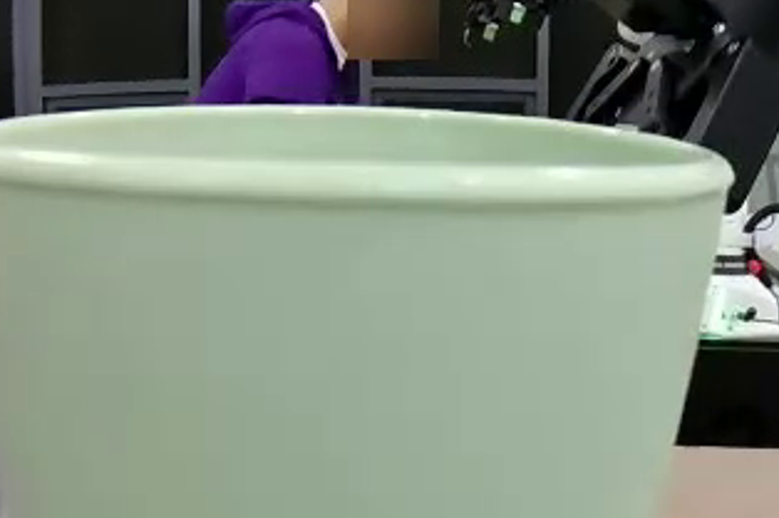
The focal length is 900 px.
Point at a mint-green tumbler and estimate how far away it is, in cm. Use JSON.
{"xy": [333, 373], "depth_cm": 6.5}
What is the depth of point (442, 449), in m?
0.07
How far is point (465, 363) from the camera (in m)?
0.07
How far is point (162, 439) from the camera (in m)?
0.07
